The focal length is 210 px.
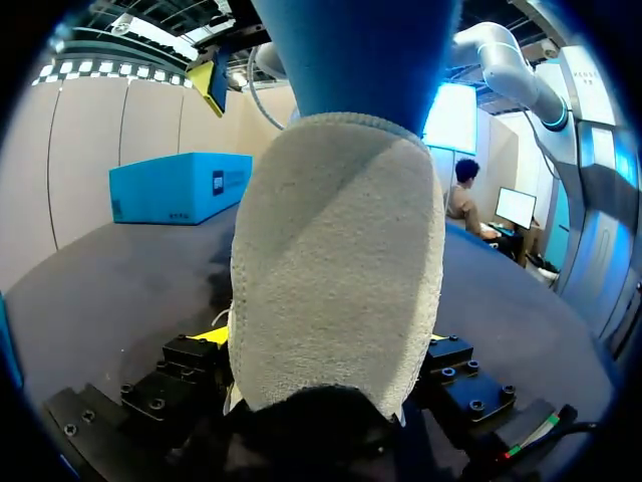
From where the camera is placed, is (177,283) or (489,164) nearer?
(177,283)

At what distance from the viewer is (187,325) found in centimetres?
13.3

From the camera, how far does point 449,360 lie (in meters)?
0.06

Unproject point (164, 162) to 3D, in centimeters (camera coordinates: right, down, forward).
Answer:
(-30.0, -16.2, 30.6)

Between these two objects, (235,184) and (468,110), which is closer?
(235,184)

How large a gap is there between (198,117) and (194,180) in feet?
7.65

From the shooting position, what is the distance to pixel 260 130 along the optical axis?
2235mm

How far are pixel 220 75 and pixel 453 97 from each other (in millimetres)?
2005

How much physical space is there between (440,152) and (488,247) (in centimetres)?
174.8

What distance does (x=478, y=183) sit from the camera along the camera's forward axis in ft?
5.93

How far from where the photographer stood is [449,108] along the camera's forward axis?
1.27 meters

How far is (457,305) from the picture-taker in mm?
180

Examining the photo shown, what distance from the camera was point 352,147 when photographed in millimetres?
43

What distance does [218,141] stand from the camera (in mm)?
2145

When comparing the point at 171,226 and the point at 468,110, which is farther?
the point at 468,110

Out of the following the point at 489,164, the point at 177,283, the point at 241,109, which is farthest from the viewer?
the point at 241,109

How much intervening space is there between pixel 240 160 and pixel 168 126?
2005 millimetres

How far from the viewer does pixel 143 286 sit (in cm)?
16.4

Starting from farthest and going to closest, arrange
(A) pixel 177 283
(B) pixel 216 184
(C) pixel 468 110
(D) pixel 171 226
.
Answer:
(C) pixel 468 110 → (B) pixel 216 184 → (D) pixel 171 226 → (A) pixel 177 283

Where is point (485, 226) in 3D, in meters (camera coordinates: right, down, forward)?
(1.700, -0.201, 1.683)

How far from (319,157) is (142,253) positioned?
31.8cm

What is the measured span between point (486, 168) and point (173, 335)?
2.73 metres

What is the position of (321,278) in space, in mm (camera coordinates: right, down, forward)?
(1, 7, 47)
